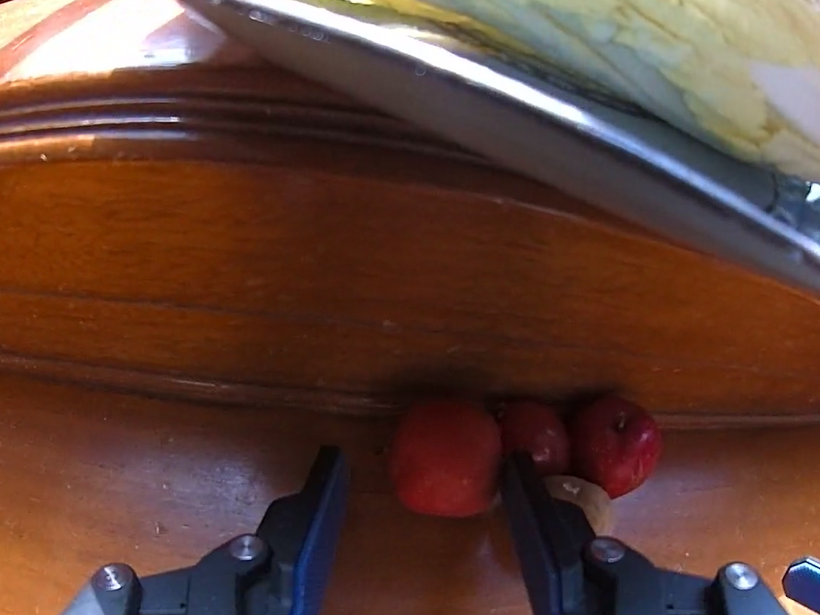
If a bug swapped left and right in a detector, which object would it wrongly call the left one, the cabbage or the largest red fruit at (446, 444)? The cabbage.
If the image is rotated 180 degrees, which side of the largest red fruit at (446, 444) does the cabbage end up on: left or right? Left.
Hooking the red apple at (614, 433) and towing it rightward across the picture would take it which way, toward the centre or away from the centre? Away from the centre.
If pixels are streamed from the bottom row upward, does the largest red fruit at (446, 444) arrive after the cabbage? No.
